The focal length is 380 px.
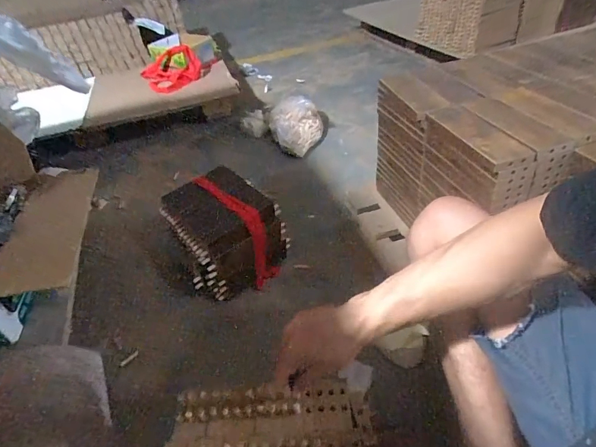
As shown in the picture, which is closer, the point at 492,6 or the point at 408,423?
the point at 408,423

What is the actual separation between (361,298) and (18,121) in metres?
0.910

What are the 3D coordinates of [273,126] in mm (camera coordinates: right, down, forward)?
(-95, -375, 1449)

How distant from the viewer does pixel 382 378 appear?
547 mm

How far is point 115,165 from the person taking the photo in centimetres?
136.6

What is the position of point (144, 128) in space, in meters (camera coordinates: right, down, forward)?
(-0.563, -0.350, 1.378)

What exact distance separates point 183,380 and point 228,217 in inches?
13.73

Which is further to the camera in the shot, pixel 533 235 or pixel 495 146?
pixel 495 146

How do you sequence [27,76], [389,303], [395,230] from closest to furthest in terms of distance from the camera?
1. [389,303]
2. [395,230]
3. [27,76]

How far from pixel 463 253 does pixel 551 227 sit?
0.082 metres

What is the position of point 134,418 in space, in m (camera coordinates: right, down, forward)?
(-0.294, 0.350, 0.676)

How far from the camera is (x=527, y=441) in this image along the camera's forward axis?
44.2 cm

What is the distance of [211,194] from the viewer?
0.872 meters

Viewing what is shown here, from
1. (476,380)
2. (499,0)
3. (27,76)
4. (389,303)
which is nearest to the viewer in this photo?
(389,303)

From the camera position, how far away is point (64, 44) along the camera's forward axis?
158.2 centimetres

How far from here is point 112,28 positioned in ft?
5.326

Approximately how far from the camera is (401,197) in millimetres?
836

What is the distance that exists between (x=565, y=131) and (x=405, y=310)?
400 mm

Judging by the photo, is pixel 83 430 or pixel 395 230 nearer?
pixel 83 430

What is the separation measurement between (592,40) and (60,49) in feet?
6.080

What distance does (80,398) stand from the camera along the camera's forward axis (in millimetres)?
658

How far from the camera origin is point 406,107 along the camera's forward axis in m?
0.697

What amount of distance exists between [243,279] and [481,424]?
585 mm
